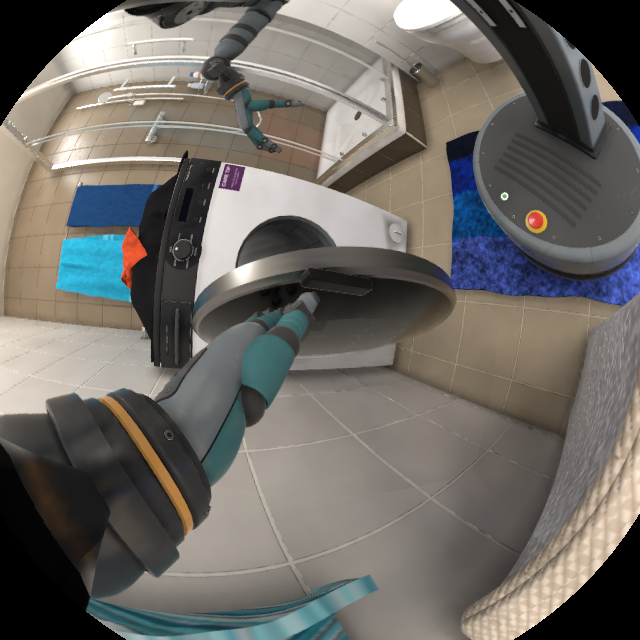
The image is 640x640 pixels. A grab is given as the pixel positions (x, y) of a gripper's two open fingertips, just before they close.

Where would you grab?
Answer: [[524, 225], [547, 215]]

